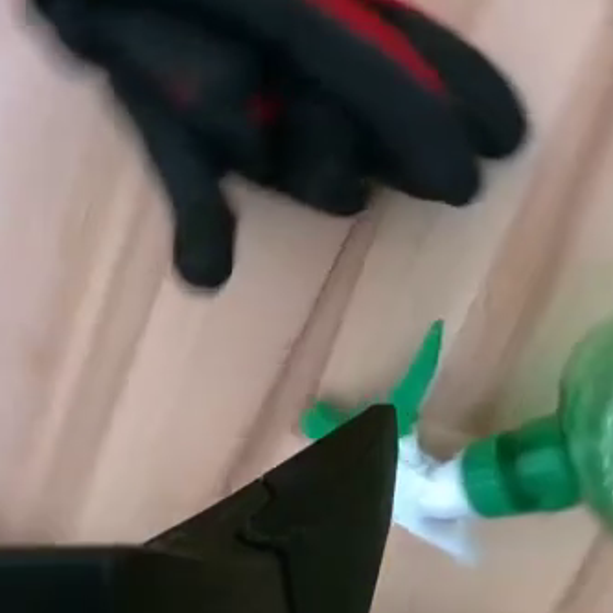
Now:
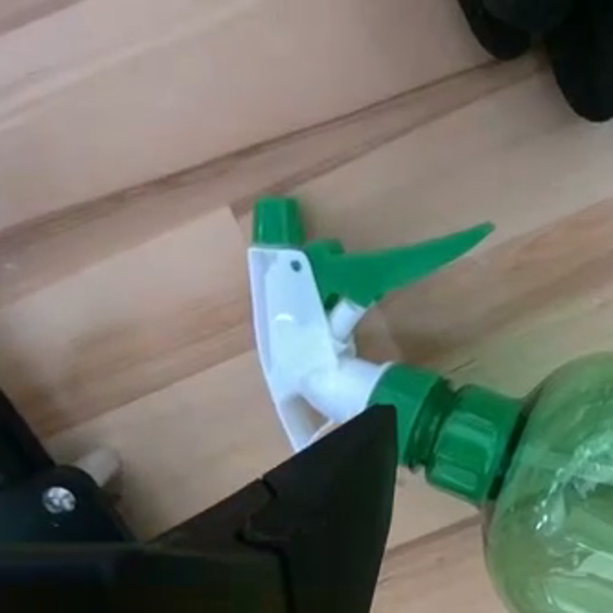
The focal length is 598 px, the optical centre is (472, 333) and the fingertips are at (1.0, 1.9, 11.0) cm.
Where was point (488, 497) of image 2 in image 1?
[583, 496]
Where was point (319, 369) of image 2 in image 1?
[420, 492]
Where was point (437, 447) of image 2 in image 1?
[528, 486]
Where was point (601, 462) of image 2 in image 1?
out of view
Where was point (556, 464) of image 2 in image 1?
[598, 443]
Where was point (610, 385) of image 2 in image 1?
[604, 353]
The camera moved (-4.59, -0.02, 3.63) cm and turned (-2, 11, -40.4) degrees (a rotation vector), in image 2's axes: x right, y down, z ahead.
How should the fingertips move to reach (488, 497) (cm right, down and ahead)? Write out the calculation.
In image 1: (583, 496)
Lens distortion: small
Corrected for the turn = (583, 496) rotated by (2, -11, 40.4) degrees = (352, 469)
Shift in x = 352 - 488 = -136 px
Pixels from centre = 352 - 472 = -120 px
Depth = (focal length * move right - pixels from centre * move ahead) / shift = (598 * (-4.59) - (-120) * 3.63) / (-136) = (-2744.82 - (-435.6)) / (-136) = -2309.22 / (-136) = 17.0 cm
Right of the camera = (x - centre x) * depth / focal length = (488 - 472) * 17.0 / 598 = 0.5 cm
Down from the camera = (y - centre y) * depth / focal length = (497 - 333) * 17.0 / 598 = 4.7 cm
From the fingertips = (right, down, depth) - fingertips = (0.5, 4.7, 17.0) - (1.0, 1.9, 11.0) = (-0.5, 2.8, 6.0) cm
If I closed now, would that point be between the fingertips? no
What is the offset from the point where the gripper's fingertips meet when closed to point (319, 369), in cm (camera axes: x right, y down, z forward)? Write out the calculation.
In image 1: (420, 492)
Lens distortion: small
Corrected for the turn = (420, 492) rotated by (2, -11, 40.4) degrees = (222, 364)
Shift in x = 222 - 319 = -97 px
Pixels from centre = 222 - 472 = -250 px
Depth = (focal length * move right - pixels from centre * move ahead) / shift = (598 * (-4.59) - (-250) * 3.63) / (-97) = (-2744.82 - (-907.5)) / (-97) = -1837.32 / (-97) = 18.9 cm
Right of the camera = (x - centre x) * depth / focal length = (319 - 472) * 18.9 / 598 = -4.8 cm
Down from the camera = (y - centre y) * depth / focal length = (369 - 333) * 18.9 / 598 = 1.1 cm
From the fingertips = (right, down, depth) - fingertips = (-4.8, 1.1, 18.9) - (1.0, 1.9, 11.0) = (-5.8, -0.8, 7.9) cm
If I closed now, would that point be between the fingertips? no
